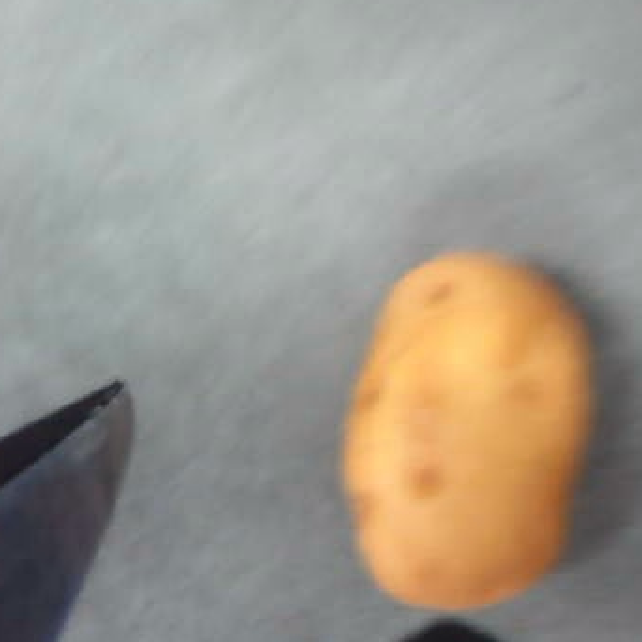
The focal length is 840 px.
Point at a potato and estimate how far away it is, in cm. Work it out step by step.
Pixel: (472, 430)
Opposite edges: (423, 608), (508, 259)
Span in pixels = √((508 − 423)² + (608 − 259)²) = 359 px
Physical span ≈ 9.1 cm
Depth = focal length × physical span ÷ span in pixels = 840 × 9.1 ÷ 359 = 21.3 cm
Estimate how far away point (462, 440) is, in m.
0.20
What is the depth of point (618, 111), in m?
0.28
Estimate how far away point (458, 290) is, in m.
0.22
